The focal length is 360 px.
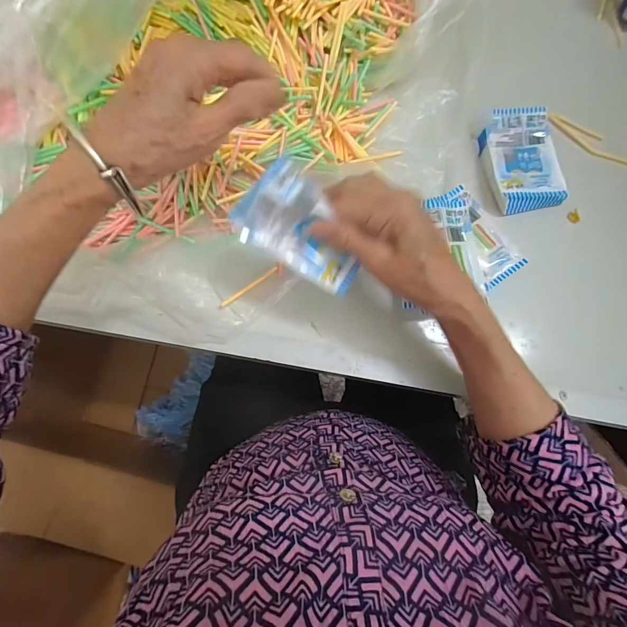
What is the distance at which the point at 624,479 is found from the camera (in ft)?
1.910

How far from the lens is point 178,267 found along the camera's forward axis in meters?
0.348

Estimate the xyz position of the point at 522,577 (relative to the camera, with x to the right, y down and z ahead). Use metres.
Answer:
(0.141, 0.177, 0.243)

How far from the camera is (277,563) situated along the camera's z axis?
0.220 m

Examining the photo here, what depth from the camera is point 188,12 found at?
15.13 inches

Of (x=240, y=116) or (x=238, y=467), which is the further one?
(x=238, y=467)

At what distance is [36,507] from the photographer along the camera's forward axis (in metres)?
0.617

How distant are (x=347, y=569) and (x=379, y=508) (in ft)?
0.177

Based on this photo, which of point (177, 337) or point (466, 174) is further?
point (466, 174)

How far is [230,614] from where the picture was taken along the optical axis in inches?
7.32

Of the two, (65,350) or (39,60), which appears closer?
(39,60)

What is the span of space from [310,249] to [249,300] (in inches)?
3.77

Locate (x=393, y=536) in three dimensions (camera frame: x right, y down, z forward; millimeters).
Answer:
(54, 151, 244)

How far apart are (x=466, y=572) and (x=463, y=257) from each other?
24.9cm

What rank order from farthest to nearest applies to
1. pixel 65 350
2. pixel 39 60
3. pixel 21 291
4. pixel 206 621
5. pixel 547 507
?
1. pixel 65 350
2. pixel 39 60
3. pixel 547 507
4. pixel 21 291
5. pixel 206 621

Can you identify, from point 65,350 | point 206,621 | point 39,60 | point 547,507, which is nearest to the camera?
point 206,621

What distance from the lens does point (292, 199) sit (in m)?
0.255

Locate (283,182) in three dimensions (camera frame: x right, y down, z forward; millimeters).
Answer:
(-21, -91, 251)

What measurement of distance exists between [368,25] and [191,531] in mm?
485

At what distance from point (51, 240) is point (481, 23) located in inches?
18.04

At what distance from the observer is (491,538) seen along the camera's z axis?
0.257m

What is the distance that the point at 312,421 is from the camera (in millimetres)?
391

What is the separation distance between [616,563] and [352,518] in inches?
6.37
